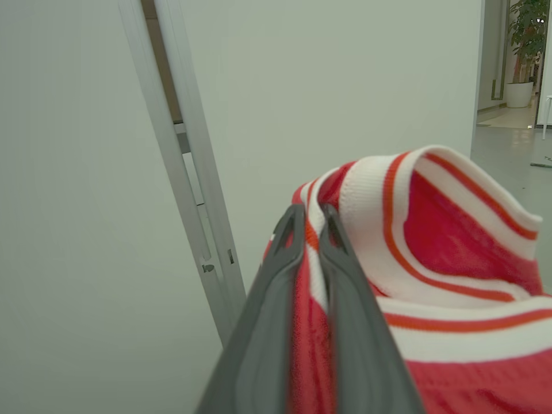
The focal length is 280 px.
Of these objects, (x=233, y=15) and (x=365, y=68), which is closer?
(x=233, y=15)

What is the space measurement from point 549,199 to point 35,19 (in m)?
2.388

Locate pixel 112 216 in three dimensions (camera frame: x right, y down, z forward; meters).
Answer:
(-0.264, 0.015, 0.479)

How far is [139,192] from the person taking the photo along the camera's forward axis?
488 mm

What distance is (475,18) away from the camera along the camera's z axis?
78.2 centimetres

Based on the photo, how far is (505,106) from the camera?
3760 millimetres

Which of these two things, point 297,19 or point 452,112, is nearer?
point 297,19

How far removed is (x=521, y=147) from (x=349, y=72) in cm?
286.0

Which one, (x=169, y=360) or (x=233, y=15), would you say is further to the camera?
(x=169, y=360)

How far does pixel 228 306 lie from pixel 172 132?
15.15 inches

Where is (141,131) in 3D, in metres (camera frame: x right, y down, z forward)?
(-0.214, -0.121, 0.465)

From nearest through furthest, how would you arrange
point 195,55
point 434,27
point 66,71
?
point 66,71 < point 195,55 < point 434,27

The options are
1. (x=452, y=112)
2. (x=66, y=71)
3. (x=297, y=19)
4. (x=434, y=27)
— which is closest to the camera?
(x=66, y=71)

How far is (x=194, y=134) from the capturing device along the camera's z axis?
502mm

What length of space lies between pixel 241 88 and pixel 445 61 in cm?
65.6

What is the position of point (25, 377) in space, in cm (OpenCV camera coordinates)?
(-41.1, 28.0, 47.9)

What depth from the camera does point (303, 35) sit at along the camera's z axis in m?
0.543

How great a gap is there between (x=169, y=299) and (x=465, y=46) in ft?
3.504

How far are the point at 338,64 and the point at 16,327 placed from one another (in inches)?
29.56

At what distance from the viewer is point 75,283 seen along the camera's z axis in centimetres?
48.0

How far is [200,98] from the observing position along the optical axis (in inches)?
19.30

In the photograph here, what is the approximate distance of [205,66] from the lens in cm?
48.0

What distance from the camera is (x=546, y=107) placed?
267.7 centimetres
